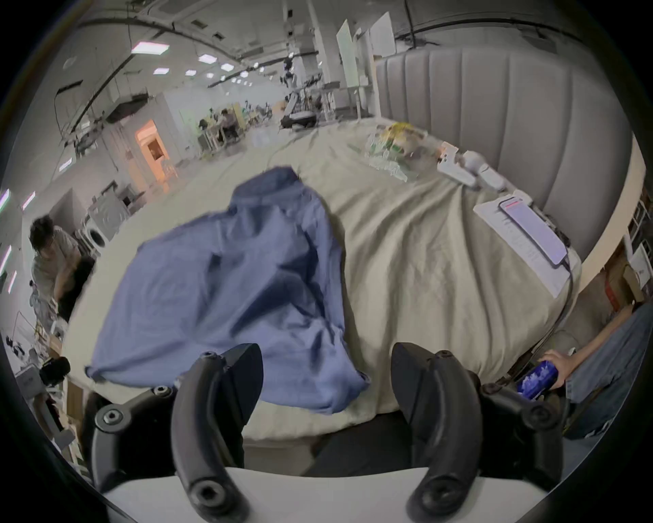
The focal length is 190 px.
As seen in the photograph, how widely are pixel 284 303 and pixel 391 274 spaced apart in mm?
135

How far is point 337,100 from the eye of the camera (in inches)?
157.09

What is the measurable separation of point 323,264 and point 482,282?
0.210 m

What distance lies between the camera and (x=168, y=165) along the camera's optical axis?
443.5 cm

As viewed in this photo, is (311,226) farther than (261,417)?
Yes

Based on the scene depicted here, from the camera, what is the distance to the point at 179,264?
0.332 meters

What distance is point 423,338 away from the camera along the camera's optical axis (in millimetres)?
172

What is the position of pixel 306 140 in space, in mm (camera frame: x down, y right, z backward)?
(-525, -89, -725)

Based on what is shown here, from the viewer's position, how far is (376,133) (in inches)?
18.25

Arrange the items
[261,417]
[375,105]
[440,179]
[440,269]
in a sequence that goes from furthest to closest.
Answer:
[375,105] > [440,179] > [440,269] > [261,417]

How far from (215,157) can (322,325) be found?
16.903 ft

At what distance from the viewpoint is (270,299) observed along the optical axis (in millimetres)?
223

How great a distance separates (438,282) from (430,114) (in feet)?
2.116

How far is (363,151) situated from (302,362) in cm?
53.8

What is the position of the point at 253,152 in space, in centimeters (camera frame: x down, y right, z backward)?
(-53.3, -35.7, -79.9)

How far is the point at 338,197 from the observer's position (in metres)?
0.358

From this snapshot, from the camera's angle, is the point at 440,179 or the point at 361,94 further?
the point at 361,94

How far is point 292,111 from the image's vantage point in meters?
3.027

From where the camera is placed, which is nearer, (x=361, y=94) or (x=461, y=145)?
(x=461, y=145)

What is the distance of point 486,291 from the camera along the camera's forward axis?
181 millimetres

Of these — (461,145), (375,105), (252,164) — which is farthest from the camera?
(375,105)

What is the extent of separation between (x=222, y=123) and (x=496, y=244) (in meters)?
6.423

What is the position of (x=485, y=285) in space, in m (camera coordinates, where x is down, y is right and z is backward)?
(0.029, 0.198, -0.186)
